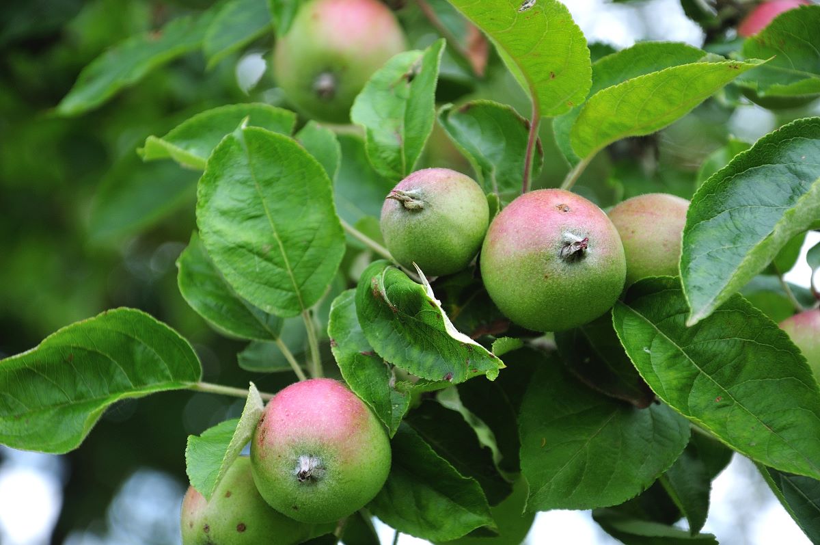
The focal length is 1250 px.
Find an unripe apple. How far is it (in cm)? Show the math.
Pixel: (318, 452)
Edge pixels: (307, 380), (329, 521)
Size in the image = √((329 - 307)² + (521 - 380)²) = 143 px
Real size ≈ 4.3 cm
Distance from the camera = focal length · real size / size in the image = 1250 · 4.3 / 143 = 37.6 cm
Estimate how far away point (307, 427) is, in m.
0.374
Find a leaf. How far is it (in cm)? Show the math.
Pixel: (269, 221)
Edge pixels: (238, 130), (300, 311)
Size in the image = √((300 - 238)² + (311 - 130)²) = 191 px
Real size ≈ 6.4 cm
Distance from the camera = focal length · real size / size in the image = 1250 · 6.4 / 191 = 41.9 cm
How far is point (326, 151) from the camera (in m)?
0.474
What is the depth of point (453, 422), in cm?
43.3
